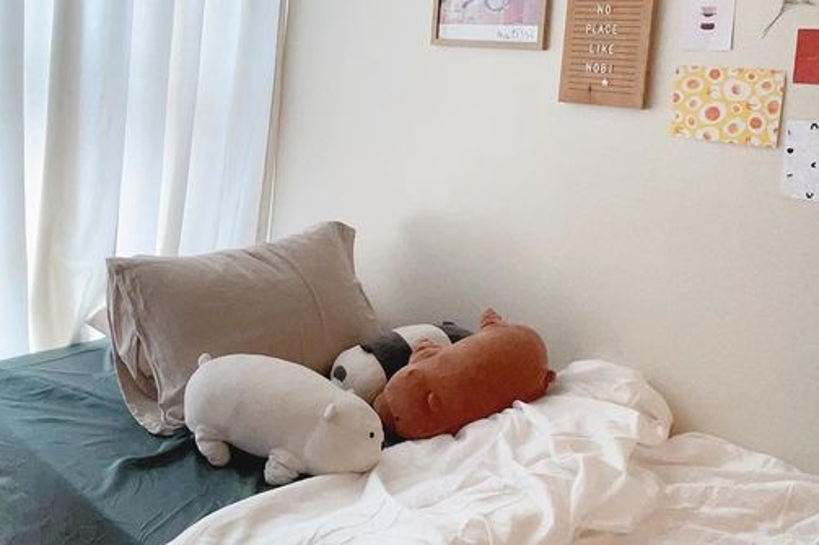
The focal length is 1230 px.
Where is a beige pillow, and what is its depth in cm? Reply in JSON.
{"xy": [232, 313], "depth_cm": 259.8}
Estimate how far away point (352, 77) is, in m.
3.201
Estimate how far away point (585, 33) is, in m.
2.676
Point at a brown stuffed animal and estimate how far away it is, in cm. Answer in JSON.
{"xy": [464, 379], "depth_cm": 248.2}
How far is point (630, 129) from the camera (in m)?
2.641
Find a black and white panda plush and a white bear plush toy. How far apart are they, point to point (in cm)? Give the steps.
Black and white panda plush: pixel (388, 357), depth ≈ 263.0 cm
White bear plush toy: pixel (279, 417), depth ≈ 231.9 cm
Offset in the image plane ≈ 23.4 cm
Depth offset = 263.0 − 231.9 = 31.1 cm
Total distance = √(offset in the image plane² + depth offset²) = √(23.4² + 31.1²) = 38.9 cm
